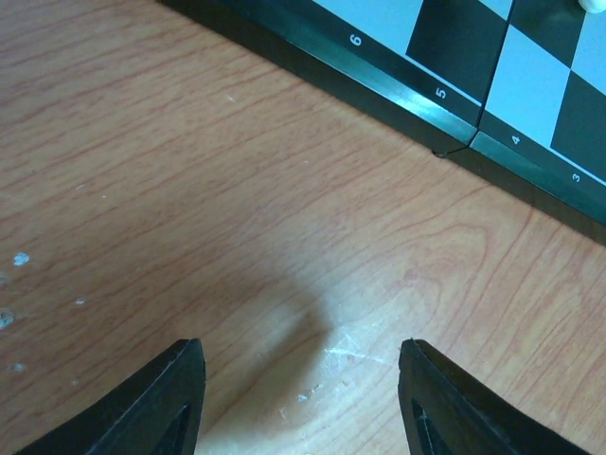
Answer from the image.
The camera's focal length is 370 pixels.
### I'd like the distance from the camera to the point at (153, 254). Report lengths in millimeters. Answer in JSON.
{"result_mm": 98}

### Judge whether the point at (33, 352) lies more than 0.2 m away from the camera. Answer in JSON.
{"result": false}

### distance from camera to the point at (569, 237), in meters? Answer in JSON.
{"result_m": 0.154}

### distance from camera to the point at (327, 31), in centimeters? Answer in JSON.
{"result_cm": 10.1}

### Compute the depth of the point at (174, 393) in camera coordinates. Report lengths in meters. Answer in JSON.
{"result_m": 0.076}

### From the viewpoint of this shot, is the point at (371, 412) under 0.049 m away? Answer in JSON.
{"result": false}

